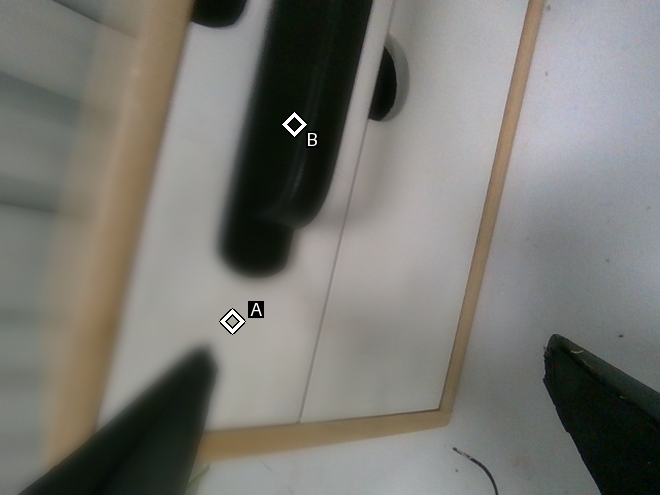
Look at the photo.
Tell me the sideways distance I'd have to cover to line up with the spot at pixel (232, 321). 0.044 m to the left.
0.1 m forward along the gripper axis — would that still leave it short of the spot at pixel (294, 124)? No.
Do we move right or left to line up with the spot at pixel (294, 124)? Left!
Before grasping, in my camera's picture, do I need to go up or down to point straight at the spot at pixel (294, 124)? Up, as the camera sees it.
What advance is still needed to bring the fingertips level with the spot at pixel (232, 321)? Estimated 0.041 m.
